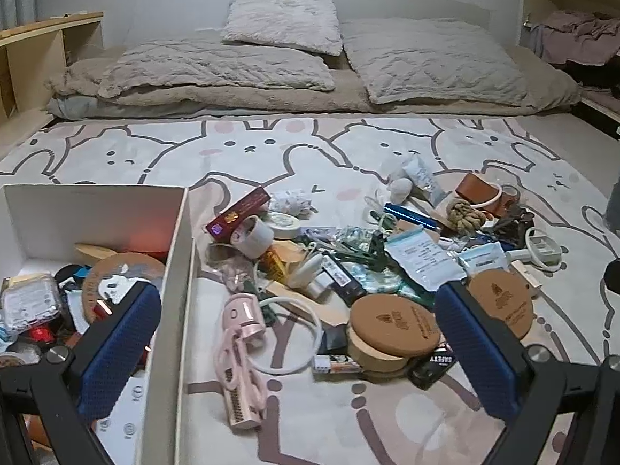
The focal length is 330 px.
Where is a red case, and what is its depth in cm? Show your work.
Position in the image: (222, 227)
Edges: (213, 237), (266, 192)
Apparent size = √((266 - 213)² + (237 - 192)²) = 70 px
True size ≈ 8.7 cm
Depth = focal length × true size / apparent size = 330 × 8.7 / 70 = 41.0 cm
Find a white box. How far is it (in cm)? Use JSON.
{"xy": [26, 227], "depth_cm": 32.3}
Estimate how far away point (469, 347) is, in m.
0.081
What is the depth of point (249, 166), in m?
0.616
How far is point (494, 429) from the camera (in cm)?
19.3
